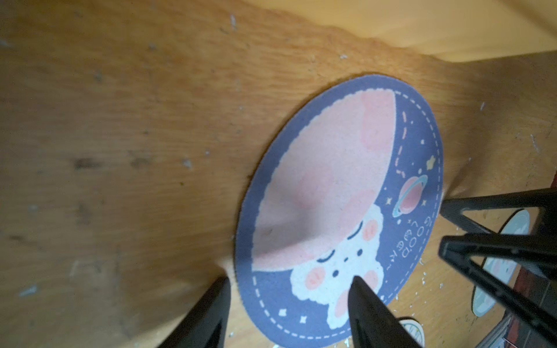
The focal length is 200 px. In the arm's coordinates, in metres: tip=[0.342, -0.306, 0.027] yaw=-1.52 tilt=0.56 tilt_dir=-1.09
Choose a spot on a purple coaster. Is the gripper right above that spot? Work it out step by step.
Purple coaster: at (347, 196)
Going straight down, the gripper lands at: (271, 270)
Error right in the picture ≈ 0.049 m
Error up in the picture ≈ 0.033 m
Picture right, in the arm's axes = (cos(yaw), sin(yaw)) = (cos(-1.52), sin(-1.52)) = (0.051, -0.999)
Picture up, in the arm's axes = (-sin(yaw), cos(yaw)) = (0.999, 0.051)
Move = error right × picture right + error up × picture up = 0.049 × (0.051, -0.999) + 0.033 × (0.999, 0.051) = (0.035, -0.047) m
New position = tip + move = (0.342, -0.306) + (0.035, -0.047) = (0.377, -0.353) m
Length of the move = √(0.035² + (-0.047)²) = 0.059 m
Lined up (within 0.02 m)? 0.059 ≥ 0.02, so no
